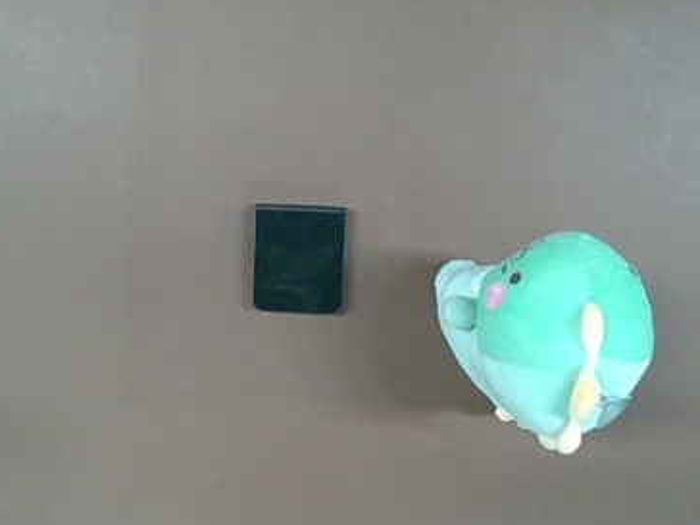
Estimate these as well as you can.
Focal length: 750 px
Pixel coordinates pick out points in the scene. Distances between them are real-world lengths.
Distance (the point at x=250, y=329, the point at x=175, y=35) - 24 cm
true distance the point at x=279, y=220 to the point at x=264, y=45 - 14 cm
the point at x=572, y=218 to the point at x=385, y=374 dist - 19 cm
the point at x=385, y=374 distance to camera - 61 cm
